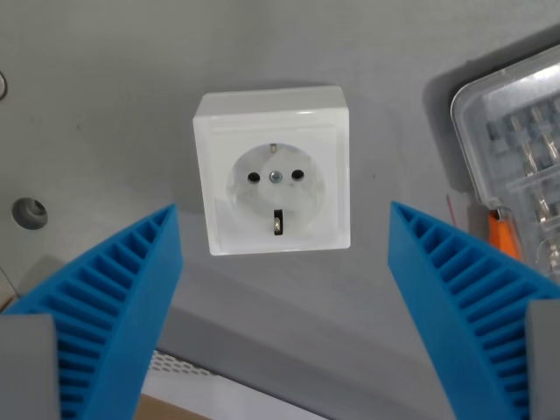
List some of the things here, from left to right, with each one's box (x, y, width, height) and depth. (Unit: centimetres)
- white perforated panel: [149, 351, 68, 26], 29.7 cm
- white power socket: [193, 87, 157, 169], 22.9 cm
- clear plastic case: [452, 46, 108, 235], 23.8 cm
- orange plastic part: [488, 212, 33, 49], 25.7 cm
- metal screwdriver bit: [509, 116, 29, 61], 24.4 cm
- metal screwdriver bit: [533, 190, 18, 33], 25.1 cm

